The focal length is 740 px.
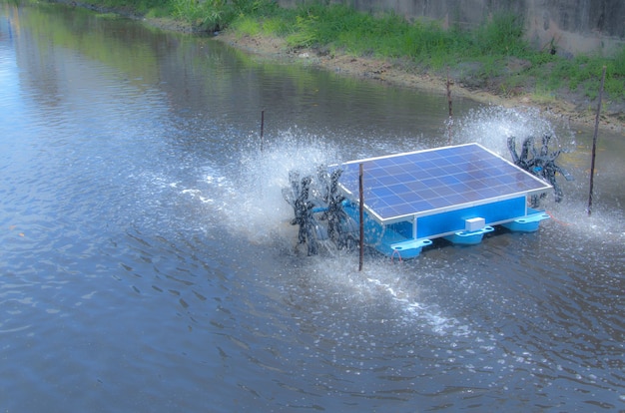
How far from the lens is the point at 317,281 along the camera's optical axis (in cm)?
1202

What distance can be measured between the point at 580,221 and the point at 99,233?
9.21 meters

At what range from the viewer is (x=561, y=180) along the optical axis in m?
16.7

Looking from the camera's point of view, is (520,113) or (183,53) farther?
(183,53)

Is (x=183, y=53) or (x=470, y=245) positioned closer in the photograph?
(x=470, y=245)

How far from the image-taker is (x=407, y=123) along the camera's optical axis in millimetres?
21328

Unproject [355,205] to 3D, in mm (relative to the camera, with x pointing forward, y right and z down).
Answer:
(13375, 787, -27)

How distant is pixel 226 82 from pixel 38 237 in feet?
46.1

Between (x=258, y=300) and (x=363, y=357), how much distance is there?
7.18 ft

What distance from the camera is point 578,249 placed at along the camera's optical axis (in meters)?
13.2

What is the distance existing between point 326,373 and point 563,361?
3.23 meters

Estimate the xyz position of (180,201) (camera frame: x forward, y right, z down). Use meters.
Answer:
(15.22, -2.73, -0.11)

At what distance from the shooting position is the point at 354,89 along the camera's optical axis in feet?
83.7

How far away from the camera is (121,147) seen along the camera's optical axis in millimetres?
18750

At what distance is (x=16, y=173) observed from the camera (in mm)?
16906

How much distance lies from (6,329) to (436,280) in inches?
263

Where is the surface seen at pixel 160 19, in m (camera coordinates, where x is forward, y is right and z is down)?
(41.91, -8.64, -10.63)

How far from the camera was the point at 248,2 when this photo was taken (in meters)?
37.9

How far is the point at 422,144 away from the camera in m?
19.2

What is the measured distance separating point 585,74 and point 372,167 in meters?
10.8

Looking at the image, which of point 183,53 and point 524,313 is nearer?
point 524,313

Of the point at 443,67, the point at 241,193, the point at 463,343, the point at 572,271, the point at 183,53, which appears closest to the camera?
the point at 463,343

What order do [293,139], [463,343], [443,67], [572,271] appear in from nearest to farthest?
[463,343] → [572,271] → [293,139] → [443,67]
